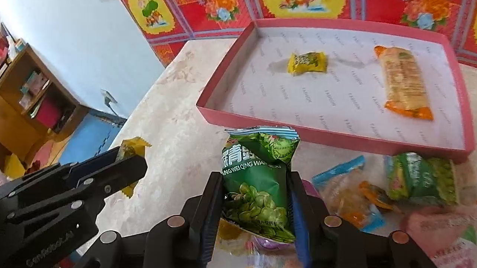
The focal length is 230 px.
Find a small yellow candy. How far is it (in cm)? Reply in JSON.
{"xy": [308, 62], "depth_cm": 25.2}
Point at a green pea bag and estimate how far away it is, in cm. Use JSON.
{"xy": [256, 182], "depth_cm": 10.4}
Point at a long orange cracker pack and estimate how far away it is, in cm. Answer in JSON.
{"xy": [405, 82], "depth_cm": 19.6}
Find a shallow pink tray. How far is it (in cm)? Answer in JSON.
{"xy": [218, 89], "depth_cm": 27.3}
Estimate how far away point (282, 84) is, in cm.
26.6
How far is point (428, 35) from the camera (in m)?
0.218
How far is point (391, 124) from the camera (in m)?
0.197
